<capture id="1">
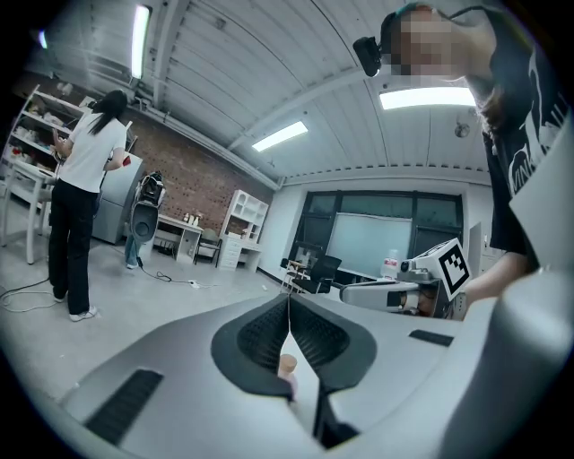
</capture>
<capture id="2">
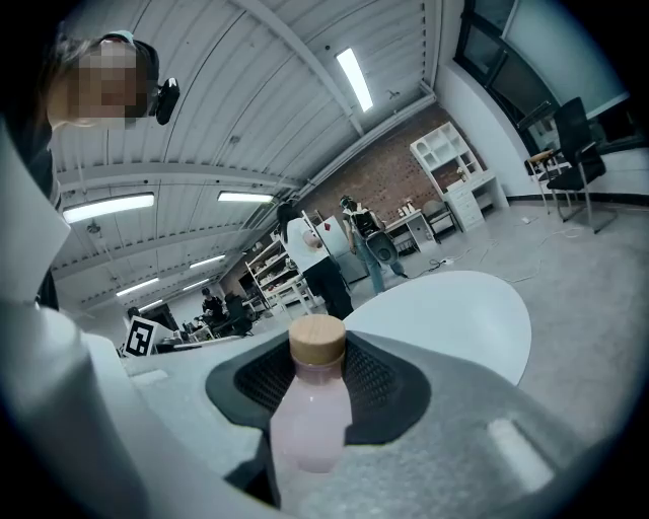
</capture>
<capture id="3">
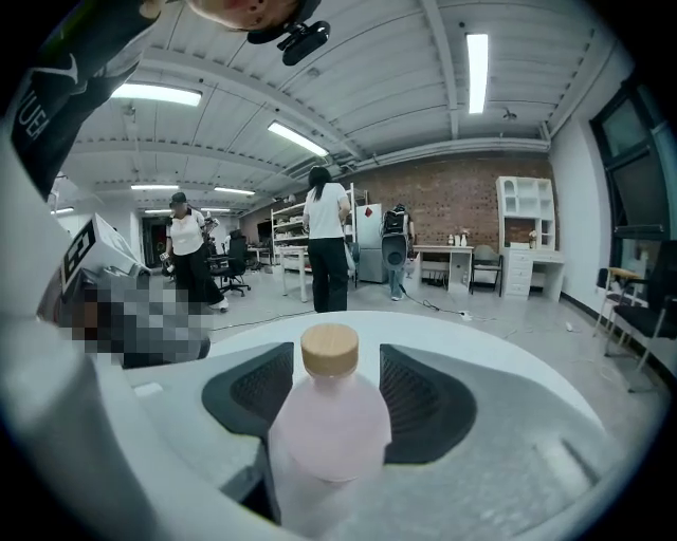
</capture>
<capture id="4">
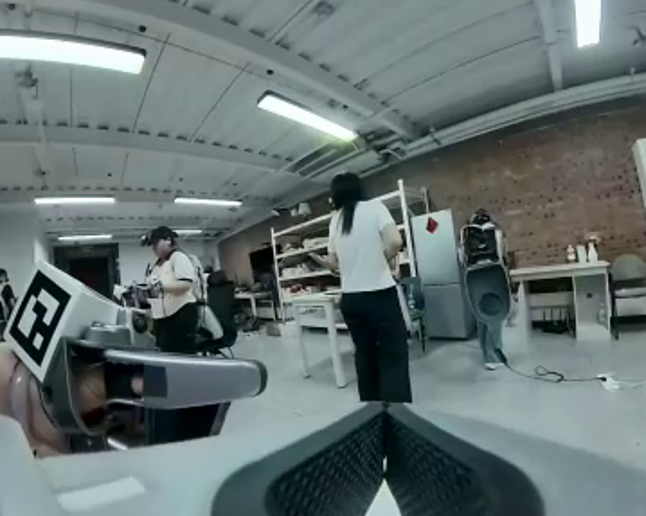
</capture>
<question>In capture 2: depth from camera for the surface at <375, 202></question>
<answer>roughly 3.24 meters</answer>
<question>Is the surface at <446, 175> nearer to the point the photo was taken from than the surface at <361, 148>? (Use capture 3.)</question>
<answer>yes</answer>
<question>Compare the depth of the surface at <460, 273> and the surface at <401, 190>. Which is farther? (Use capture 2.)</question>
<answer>the surface at <401, 190></answer>
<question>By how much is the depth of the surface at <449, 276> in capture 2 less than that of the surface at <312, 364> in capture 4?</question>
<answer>2.58 meters</answer>
